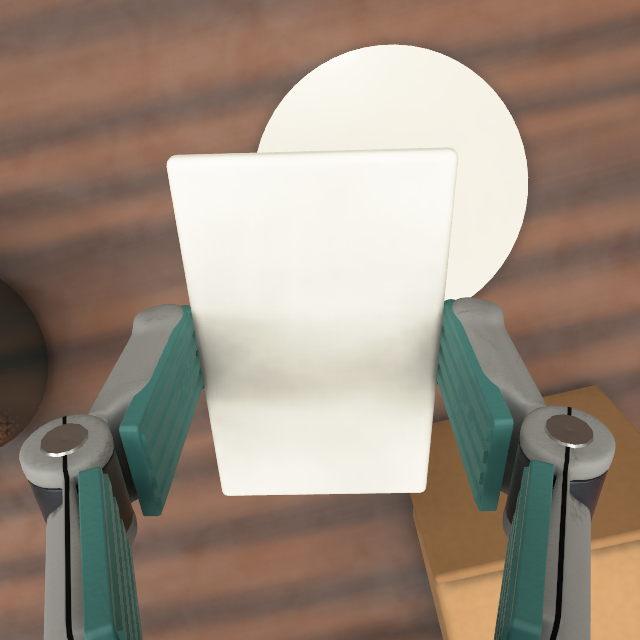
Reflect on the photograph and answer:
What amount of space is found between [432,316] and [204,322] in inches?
2.12

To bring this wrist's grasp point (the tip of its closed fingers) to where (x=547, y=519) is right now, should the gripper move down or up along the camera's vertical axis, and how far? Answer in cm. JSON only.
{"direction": "down", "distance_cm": 1.7}

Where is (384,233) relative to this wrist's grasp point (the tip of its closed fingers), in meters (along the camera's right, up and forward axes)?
(0.014, 0.030, -0.011)

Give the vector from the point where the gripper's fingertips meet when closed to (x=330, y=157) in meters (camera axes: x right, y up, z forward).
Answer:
(0.003, 0.045, -0.019)

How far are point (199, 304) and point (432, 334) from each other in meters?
0.06

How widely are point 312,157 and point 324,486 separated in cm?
9.5

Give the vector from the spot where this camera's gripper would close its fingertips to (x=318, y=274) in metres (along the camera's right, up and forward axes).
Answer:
(0.000, 0.022, -0.006)

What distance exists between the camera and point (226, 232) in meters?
0.12

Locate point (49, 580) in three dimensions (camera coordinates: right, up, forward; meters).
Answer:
(-0.041, -0.039, 0.086)

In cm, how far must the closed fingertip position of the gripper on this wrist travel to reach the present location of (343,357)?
0.9

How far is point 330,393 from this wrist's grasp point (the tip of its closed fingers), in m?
0.01

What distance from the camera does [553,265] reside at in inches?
14.92

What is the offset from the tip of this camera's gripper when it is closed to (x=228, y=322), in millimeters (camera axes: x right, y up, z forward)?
(-21, 11, 1)

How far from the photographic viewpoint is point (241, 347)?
0.461 feet

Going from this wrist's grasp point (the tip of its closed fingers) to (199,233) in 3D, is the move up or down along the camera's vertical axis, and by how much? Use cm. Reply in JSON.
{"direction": "up", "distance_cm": 3.0}

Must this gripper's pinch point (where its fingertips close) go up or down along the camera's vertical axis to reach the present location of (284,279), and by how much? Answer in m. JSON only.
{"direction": "up", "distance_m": 0.021}

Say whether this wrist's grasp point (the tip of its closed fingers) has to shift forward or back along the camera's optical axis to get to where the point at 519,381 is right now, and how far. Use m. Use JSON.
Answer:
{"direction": "back", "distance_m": 0.025}

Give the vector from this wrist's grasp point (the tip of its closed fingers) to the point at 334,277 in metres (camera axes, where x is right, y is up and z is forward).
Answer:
(0.004, 0.021, -0.006)

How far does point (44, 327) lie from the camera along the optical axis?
391mm

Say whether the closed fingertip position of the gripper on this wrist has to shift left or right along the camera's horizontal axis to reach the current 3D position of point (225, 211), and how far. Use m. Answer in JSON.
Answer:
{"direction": "left", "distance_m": 0.020}
